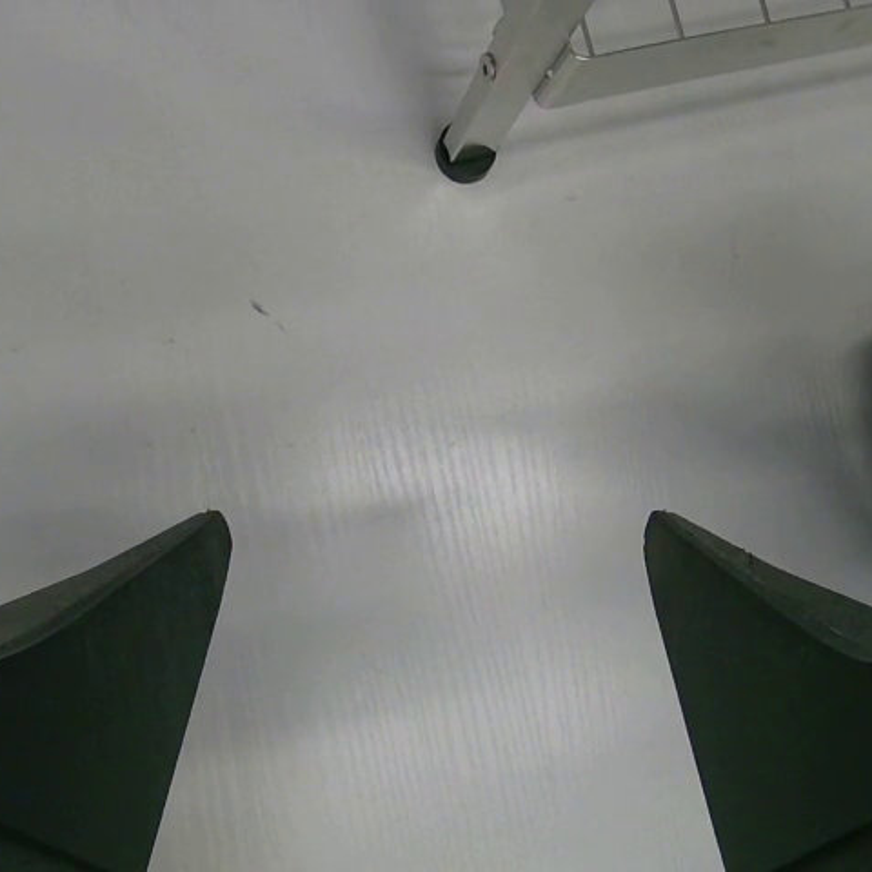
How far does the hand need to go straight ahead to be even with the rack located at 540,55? 0.143 m.
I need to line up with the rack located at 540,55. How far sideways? Right by 0.031 m.
